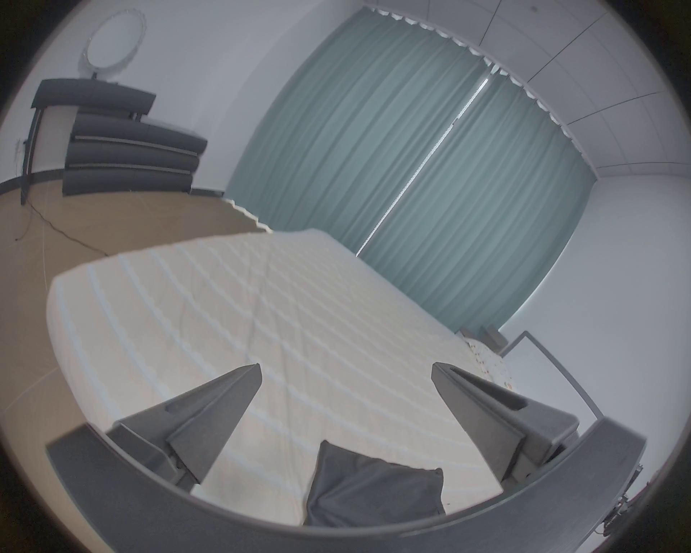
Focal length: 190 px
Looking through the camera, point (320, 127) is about 1.4 metres away.
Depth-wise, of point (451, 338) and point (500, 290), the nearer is point (451, 338).
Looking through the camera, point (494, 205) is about 1.3 metres away.
